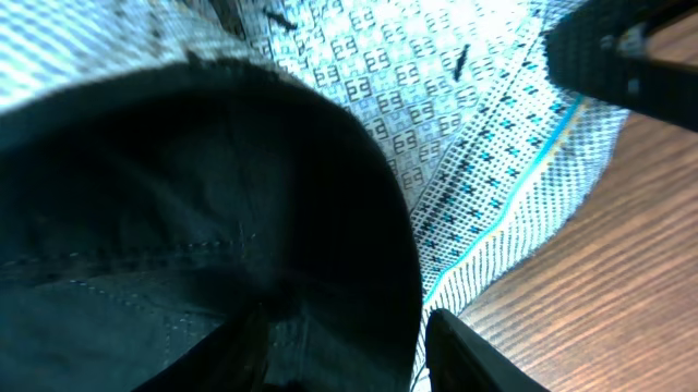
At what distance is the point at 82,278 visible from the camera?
0.124 metres

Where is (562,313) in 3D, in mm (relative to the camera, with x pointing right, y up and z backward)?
(87, -48, -145)

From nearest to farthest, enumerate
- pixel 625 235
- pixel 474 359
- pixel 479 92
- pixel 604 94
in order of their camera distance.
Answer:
1. pixel 474 359
2. pixel 604 94
3. pixel 479 92
4. pixel 625 235

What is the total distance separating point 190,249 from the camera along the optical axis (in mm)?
123

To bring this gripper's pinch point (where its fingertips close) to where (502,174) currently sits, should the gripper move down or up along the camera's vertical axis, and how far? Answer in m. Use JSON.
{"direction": "up", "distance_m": 0.041}

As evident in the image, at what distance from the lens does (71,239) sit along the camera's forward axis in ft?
0.396

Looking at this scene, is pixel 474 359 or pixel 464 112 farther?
pixel 464 112

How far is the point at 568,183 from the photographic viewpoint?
0.121m

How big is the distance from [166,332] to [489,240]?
0.399 feet

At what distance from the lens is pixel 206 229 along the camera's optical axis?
122mm

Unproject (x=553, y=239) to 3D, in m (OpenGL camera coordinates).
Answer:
(0.081, -0.017, -0.141)

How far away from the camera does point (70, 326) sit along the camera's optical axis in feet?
0.416

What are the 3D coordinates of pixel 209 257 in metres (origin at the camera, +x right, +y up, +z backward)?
(-0.049, -0.021, -0.123)

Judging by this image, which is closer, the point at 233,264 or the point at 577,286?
the point at 233,264

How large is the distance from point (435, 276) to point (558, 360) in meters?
0.075

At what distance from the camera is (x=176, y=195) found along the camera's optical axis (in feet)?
0.390

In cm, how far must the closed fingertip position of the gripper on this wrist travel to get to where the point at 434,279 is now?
4.2

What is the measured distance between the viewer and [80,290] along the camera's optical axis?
12.5 centimetres

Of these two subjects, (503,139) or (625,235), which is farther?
(625,235)

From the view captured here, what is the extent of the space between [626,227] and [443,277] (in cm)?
8.1

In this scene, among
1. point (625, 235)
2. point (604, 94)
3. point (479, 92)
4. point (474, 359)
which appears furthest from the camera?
point (625, 235)

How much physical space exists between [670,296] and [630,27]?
0.123 metres

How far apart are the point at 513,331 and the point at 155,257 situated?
0.142 metres

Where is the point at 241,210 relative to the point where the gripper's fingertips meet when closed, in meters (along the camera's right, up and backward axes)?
(-0.036, 0.029, -0.025)

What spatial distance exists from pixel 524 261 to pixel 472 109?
0.223ft

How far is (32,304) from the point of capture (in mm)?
123

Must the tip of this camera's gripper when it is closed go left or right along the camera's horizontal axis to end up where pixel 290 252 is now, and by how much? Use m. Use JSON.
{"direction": "left", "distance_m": 0.020}
